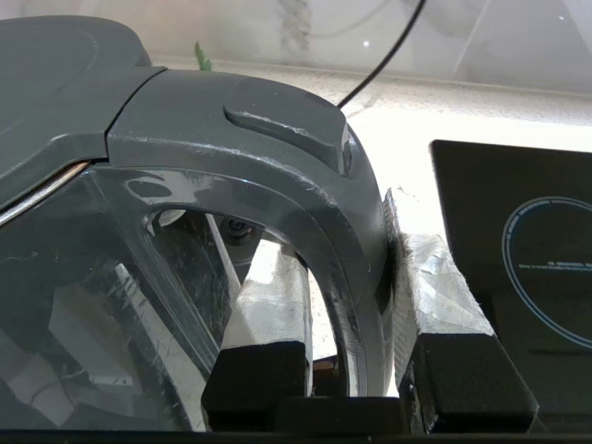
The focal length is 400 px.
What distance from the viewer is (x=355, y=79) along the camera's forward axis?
0.502 metres

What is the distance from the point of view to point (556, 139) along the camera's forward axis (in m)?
0.544

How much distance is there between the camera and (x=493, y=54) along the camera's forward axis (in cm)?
47.1

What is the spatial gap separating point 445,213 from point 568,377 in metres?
0.204

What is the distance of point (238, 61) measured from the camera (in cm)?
48.1

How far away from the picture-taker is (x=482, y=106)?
53.0 cm

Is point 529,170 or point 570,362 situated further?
point 529,170

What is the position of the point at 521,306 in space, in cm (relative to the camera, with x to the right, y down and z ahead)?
(23.6, 8.9, 40.9)

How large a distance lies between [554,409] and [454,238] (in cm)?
18.8

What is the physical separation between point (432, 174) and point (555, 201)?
157 mm

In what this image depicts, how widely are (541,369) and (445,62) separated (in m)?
0.357

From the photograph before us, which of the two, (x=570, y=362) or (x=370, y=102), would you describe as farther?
(x=370, y=102)

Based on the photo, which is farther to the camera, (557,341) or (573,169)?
(573,169)

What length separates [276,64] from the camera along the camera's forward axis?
48.5 cm

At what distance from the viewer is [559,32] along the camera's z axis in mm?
446

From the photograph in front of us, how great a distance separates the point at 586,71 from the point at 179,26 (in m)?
0.497

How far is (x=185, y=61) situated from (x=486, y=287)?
0.431 m

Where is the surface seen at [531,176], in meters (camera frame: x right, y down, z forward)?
(0.304, -0.059, 0.505)

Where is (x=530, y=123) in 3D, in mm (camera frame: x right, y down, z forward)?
(323, -136, 540)

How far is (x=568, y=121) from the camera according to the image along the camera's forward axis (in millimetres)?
543

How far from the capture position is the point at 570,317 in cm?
40.6
